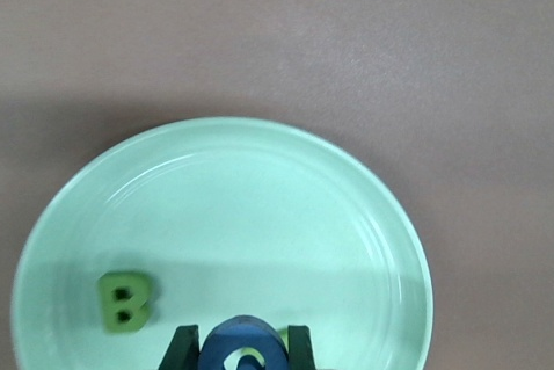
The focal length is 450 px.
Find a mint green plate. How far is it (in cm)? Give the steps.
Location: (247, 216)
Endpoints: (18, 264), (423, 254)
Size in pixels = sqrt((423 - 18)**2 + (264 - 254)**2) = 405 px
Actual size ~ 18.7 cm
Depth = focal length * actual size / size in pixels = 450 * 18.7 / 405 = 20.8 cm
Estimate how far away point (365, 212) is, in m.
0.224
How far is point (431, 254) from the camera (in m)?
0.240
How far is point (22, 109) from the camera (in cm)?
21.5
